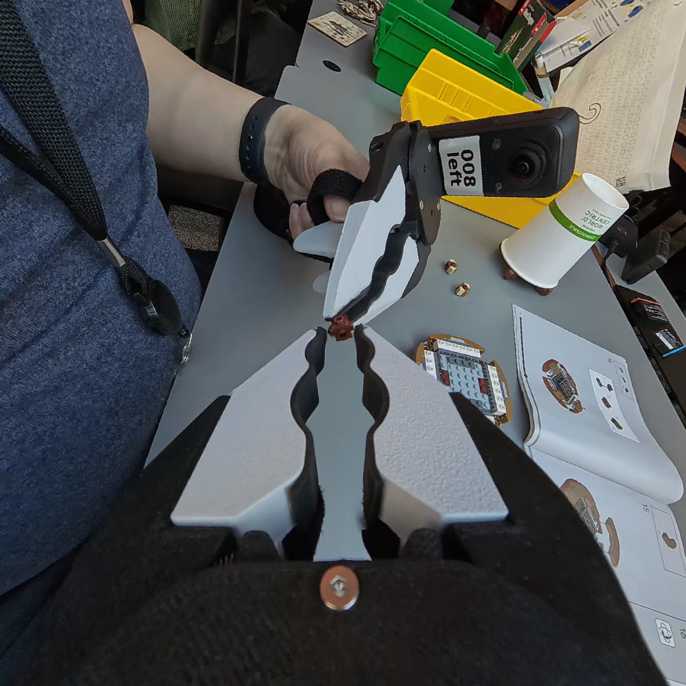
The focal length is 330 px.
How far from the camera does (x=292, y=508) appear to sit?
69 millimetres

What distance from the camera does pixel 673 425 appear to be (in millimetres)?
401

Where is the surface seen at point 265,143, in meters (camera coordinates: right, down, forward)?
(-0.058, -0.148, 0.256)

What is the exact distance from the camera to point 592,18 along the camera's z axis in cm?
87.1

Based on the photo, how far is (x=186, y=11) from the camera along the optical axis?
2.756 ft

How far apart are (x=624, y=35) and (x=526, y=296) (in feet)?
1.250

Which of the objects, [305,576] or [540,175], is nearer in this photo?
[305,576]

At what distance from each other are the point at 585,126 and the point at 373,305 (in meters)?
0.551

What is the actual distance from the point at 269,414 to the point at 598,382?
450 mm

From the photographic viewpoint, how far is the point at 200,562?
5.5 cm

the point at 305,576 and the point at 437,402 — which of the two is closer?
the point at 305,576

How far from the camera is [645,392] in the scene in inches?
16.43

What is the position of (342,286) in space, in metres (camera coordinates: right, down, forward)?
(0.000, -0.026, 0.158)

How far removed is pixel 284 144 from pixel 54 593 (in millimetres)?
333

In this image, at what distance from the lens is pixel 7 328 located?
13.2 centimetres

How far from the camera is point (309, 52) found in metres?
0.632

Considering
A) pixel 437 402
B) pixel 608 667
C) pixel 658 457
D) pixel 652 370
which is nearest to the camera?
pixel 608 667

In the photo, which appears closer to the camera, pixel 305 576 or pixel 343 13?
pixel 305 576

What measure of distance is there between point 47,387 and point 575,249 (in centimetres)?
49.2

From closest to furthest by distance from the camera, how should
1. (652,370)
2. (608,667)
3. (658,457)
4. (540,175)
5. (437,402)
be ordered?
1. (608,667)
2. (437,402)
3. (540,175)
4. (658,457)
5. (652,370)

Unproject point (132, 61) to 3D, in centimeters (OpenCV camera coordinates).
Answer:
(-10.9, -14.6, 18.0)

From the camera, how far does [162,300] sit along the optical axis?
19.2 cm

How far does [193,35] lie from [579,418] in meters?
1.181
